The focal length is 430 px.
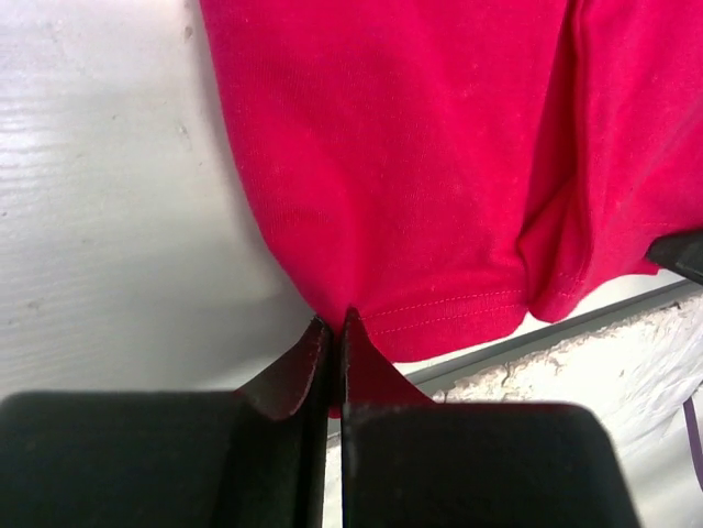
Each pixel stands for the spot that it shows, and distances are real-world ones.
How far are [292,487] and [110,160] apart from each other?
0.280 feet

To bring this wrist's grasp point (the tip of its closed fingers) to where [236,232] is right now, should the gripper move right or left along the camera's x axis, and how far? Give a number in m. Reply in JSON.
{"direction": "left", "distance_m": 0.027}

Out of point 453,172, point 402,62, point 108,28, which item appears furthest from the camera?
point 453,172

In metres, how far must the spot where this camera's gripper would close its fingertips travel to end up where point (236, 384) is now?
0.04

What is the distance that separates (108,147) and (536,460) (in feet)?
0.35

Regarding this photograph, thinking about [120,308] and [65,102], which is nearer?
[65,102]

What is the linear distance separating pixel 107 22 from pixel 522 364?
21.0 cm

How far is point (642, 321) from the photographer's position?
242 millimetres

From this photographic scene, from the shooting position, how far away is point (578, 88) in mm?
139

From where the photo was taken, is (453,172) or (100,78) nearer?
(100,78)

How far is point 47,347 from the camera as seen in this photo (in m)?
0.12

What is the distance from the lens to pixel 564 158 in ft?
0.51

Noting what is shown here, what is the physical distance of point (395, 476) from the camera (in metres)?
0.03

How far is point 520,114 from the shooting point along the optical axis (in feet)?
0.45

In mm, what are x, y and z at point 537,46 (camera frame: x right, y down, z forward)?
(54, -66, 127)

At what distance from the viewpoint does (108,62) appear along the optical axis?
0.300 ft

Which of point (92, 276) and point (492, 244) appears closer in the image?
point (92, 276)

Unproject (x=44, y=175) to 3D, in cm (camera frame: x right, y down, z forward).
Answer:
(-7.2, -2.1, 9.6)

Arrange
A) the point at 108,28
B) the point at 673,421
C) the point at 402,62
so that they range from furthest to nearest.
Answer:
1. the point at 673,421
2. the point at 402,62
3. the point at 108,28

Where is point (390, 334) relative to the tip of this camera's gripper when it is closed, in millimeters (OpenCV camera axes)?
(20, 0, 5)

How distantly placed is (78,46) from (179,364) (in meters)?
0.09

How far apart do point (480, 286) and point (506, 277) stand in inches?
0.51

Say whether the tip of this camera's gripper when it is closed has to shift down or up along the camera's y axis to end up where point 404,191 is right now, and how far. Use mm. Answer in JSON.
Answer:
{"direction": "up", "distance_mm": 47}

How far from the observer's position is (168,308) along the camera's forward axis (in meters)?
0.12

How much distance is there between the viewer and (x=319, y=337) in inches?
4.73

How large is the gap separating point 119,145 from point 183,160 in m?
0.01

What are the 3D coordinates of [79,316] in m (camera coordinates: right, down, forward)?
(-0.076, 0.013, 0.115)
